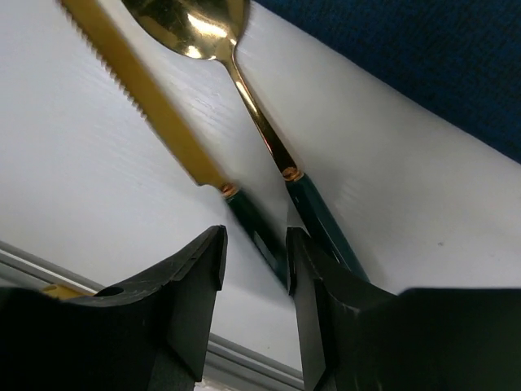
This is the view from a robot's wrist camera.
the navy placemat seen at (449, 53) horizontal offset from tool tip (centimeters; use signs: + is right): 7
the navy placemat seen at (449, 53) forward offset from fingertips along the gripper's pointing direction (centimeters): 2
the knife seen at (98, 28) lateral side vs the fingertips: left
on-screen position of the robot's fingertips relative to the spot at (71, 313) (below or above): above
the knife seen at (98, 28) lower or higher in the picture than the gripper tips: higher
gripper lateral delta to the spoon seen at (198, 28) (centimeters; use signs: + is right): -2
